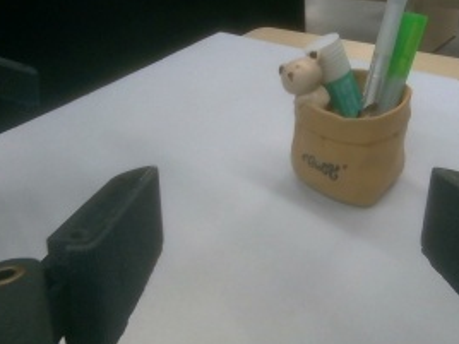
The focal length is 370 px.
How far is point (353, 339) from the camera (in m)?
0.20
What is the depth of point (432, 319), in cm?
20.0
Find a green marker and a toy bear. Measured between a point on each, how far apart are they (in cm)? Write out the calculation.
Green marker: pixel (413, 23), depth ≈ 23.3 cm
Toy bear: pixel (300, 72), depth ≈ 24.0 cm
Offset across the image ≈ 7.6 cm
Depth offset = 24.0 - 23.3 = 0.7 cm
Total distance = sqrt(offset across the image^2 + depth offset^2) = sqrt(7.6^2 + 0.7^2) = 7.6 cm
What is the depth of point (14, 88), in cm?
24.5
